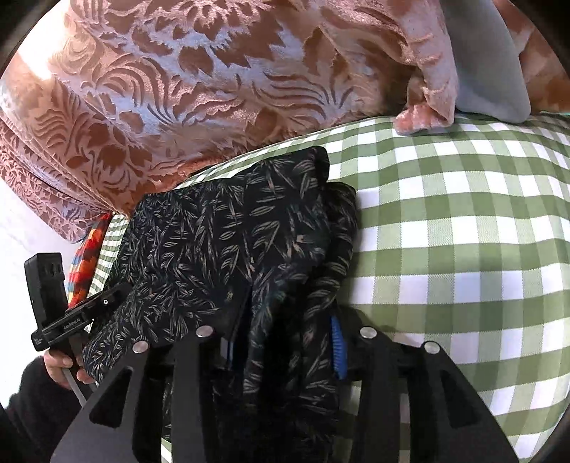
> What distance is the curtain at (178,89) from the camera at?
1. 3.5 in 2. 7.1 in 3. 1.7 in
2.
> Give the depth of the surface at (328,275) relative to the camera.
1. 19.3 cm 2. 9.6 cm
2.
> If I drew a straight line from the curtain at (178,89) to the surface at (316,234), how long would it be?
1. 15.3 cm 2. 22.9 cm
2.
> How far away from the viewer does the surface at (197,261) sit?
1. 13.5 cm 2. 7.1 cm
1.
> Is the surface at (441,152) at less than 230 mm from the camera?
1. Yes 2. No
1.
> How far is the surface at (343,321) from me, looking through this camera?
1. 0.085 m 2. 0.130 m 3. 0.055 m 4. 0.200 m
1.
